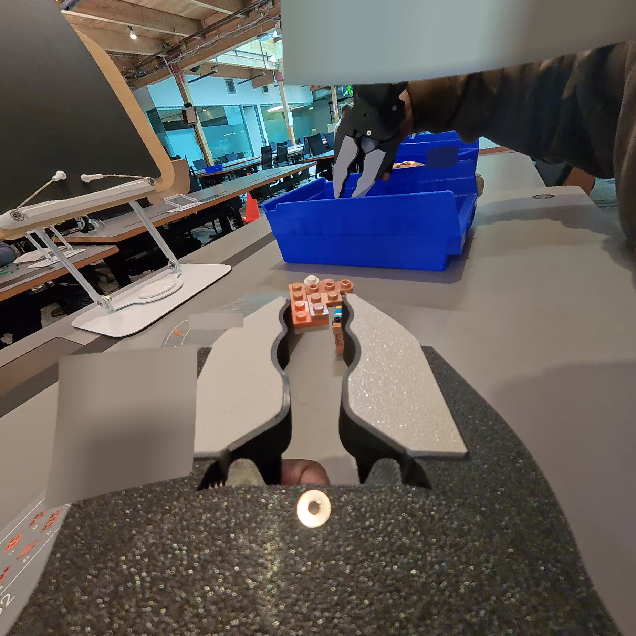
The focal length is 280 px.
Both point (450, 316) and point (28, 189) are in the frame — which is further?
point (28, 189)

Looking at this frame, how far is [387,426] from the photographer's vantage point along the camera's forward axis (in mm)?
68

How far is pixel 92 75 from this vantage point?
428mm

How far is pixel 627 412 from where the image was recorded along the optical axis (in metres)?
0.177

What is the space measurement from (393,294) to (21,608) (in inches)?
14.48

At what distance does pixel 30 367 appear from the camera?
34.8cm

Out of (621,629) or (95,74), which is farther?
(95,74)

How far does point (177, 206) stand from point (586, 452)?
214.3 centimetres

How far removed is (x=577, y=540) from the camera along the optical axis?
0.430 feet

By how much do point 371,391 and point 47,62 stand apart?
24.56 inches

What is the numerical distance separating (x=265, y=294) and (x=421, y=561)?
374mm

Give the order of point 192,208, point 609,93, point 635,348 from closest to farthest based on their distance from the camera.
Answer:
point 635,348, point 609,93, point 192,208

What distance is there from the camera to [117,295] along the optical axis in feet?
1.653

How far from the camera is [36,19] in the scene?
0.386 m

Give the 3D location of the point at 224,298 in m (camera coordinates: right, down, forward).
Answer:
(-0.141, -0.028, 0.418)

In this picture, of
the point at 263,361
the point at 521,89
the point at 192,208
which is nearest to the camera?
the point at 263,361

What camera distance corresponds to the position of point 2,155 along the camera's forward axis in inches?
13.40

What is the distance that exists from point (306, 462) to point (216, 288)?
1.135 feet

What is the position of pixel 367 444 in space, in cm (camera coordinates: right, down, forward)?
(1.2, 3.2, 6.9)

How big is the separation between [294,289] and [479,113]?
0.486 m

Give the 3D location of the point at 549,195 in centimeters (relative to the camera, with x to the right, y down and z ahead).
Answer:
(45.3, -23.8, 54.8)

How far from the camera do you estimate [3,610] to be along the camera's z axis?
0.143m

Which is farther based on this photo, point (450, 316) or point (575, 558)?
point (450, 316)
